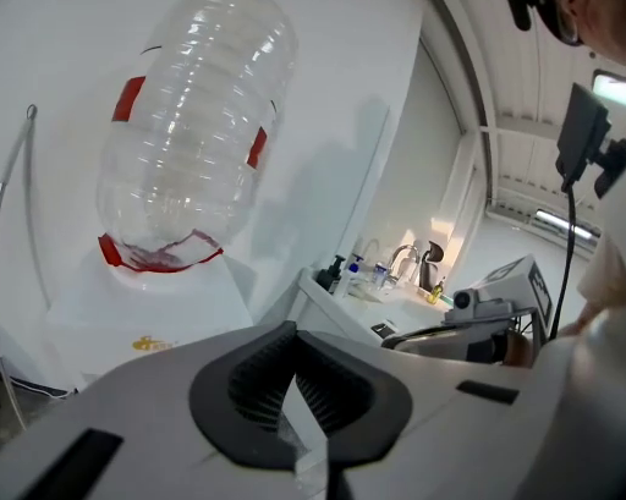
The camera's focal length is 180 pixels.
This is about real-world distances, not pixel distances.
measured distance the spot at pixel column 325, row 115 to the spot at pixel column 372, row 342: 26.4 inches
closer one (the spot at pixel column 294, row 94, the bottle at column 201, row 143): the bottle at column 201, row 143
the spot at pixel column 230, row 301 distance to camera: 11.6 inches
